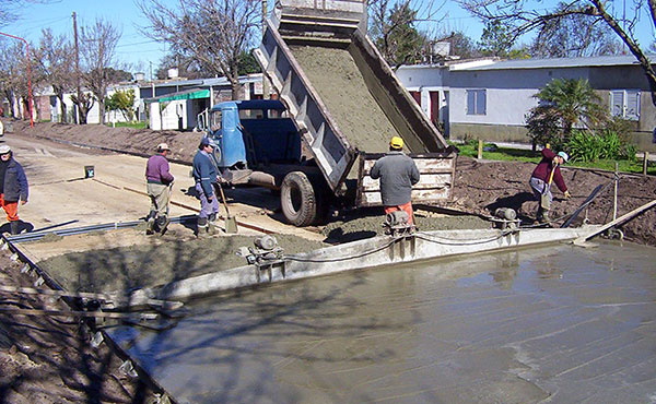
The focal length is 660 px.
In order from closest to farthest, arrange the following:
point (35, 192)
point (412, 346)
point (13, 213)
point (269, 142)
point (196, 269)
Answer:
1. point (412, 346)
2. point (196, 269)
3. point (13, 213)
4. point (269, 142)
5. point (35, 192)

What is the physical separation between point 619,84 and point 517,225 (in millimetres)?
16110

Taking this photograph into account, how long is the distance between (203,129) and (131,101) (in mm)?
44221

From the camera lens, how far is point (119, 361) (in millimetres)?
5852

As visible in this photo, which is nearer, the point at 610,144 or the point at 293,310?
the point at 293,310

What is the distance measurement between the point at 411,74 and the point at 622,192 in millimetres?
19734

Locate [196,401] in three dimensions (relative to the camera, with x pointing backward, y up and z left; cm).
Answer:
(-477, -144, 95)

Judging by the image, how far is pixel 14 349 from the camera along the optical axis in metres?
5.40

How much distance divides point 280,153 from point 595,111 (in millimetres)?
10555

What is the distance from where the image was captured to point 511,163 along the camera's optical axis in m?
15.2

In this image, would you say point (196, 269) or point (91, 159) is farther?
point (91, 159)

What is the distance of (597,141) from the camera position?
1866 cm

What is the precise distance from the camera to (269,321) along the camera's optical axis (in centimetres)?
628

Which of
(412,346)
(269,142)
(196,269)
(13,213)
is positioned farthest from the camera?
(269,142)

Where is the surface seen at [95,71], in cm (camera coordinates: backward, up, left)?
(-3928, 776, 1380)

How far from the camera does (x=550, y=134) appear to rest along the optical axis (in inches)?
789

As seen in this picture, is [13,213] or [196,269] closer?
[196,269]

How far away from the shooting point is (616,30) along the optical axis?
546 inches

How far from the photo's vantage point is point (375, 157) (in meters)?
10.2

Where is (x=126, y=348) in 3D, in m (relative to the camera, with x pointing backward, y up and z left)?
(-5.76, -1.28, 1.76)

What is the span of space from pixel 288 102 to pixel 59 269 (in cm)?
505

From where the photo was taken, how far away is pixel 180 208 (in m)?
14.4

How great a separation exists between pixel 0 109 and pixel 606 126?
48.6 m
